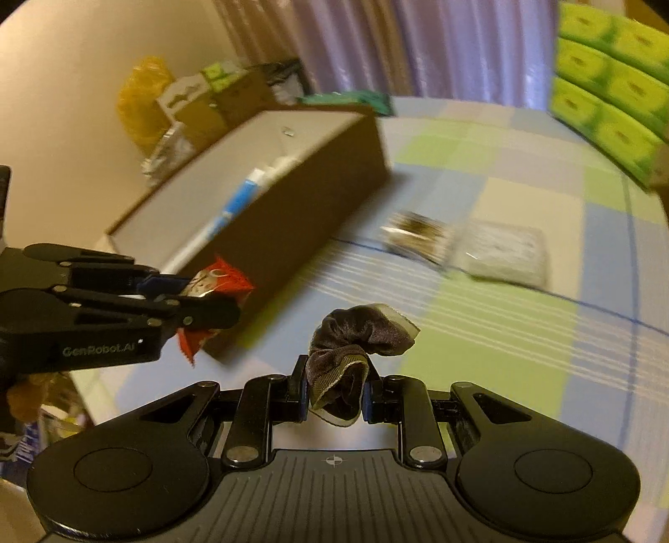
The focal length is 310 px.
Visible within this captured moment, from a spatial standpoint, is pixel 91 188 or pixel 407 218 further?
pixel 91 188

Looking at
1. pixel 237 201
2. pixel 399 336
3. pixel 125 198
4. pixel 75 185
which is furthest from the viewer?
pixel 125 198

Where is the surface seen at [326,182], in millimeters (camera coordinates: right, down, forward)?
(-3, -117, 339)

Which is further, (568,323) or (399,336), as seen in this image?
(568,323)

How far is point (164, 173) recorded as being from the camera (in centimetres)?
106.5

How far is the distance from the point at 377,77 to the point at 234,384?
147.4 centimetres

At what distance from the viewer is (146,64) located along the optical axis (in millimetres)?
1089

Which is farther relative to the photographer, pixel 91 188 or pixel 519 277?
pixel 91 188

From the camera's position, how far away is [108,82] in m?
1.031

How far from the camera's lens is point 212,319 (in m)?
0.160

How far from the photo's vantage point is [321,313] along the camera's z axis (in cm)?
32.0

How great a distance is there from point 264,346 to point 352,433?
13.1 cm

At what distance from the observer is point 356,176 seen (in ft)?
1.220

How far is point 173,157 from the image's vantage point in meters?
1.054

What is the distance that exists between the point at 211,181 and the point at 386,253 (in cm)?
32.5

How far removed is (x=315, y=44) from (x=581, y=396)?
5.498 feet

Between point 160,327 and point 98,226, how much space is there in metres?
1.731

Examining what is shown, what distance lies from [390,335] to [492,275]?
0.203 meters

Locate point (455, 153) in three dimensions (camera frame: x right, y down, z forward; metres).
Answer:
(0.194, -0.205, 0.423)

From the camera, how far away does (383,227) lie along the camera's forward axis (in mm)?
370

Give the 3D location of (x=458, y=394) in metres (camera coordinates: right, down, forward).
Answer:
(0.038, 0.032, 0.083)

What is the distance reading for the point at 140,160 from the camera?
139.5cm

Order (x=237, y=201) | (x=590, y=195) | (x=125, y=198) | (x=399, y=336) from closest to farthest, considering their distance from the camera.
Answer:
(x=399, y=336) < (x=590, y=195) < (x=237, y=201) < (x=125, y=198)
